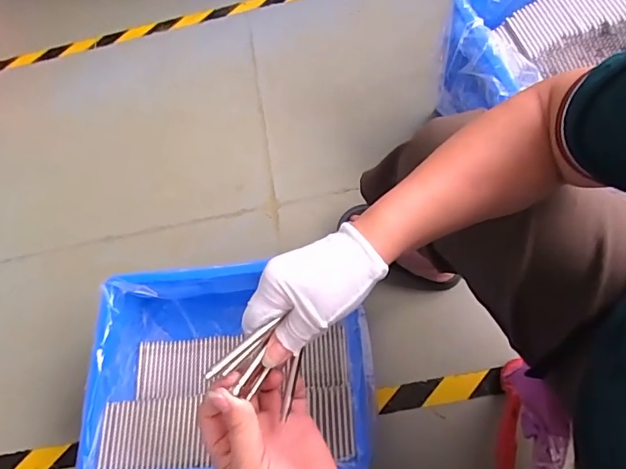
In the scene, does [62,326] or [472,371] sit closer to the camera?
[472,371]

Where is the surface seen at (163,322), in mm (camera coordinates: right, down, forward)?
(-264, 155, 806)

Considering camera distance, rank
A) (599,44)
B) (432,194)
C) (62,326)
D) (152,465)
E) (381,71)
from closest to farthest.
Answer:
(432,194), (152,465), (599,44), (62,326), (381,71)

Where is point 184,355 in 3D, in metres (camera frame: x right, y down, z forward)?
(-0.216, 0.204, 0.771)

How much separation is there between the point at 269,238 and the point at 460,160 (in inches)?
25.00

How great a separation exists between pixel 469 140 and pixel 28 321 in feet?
3.144

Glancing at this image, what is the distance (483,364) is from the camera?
0.808 meters

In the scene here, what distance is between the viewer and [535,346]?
47.7 cm

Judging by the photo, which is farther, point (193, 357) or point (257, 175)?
point (257, 175)

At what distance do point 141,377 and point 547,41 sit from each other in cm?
86.3

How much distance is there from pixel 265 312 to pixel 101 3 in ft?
4.517

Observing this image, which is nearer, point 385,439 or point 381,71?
point 385,439

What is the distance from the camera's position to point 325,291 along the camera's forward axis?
1.070 feet

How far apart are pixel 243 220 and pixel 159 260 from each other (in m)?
0.192

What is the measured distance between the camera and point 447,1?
1152mm

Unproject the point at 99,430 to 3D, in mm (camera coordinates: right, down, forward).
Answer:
(-309, 283, 669)

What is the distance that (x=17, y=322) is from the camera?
0.942 m

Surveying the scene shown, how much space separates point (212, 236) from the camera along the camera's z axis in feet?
3.157

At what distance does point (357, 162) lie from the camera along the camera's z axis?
0.995 metres

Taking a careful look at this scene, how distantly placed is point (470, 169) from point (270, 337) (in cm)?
20.3

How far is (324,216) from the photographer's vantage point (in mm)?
966

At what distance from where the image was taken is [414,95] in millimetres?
1092

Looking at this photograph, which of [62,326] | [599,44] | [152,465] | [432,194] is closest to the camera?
[432,194]
